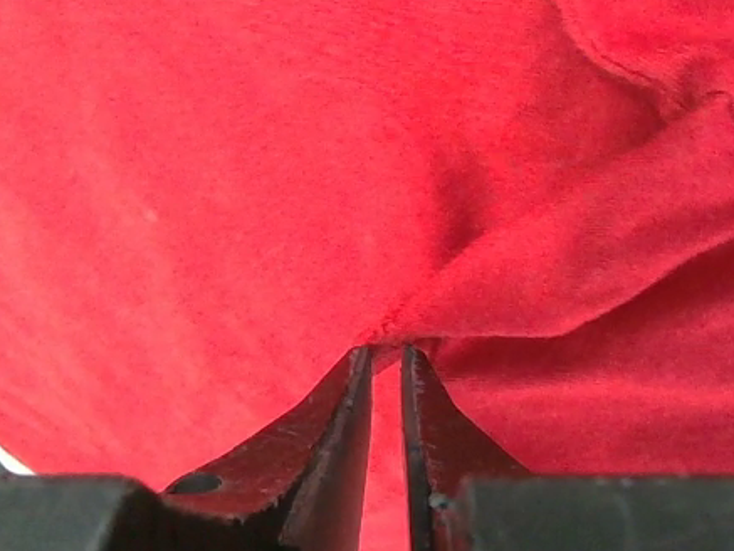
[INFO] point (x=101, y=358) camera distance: 23.1 cm
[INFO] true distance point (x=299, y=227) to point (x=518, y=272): 6.1 cm
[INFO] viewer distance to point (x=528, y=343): 16.5 cm
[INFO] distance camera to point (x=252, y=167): 17.1 cm
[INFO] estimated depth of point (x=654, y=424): 16.6 cm
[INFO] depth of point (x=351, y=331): 19.0 cm
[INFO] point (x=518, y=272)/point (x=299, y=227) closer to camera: point (x=518, y=272)
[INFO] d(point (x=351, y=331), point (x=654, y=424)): 8.5 cm
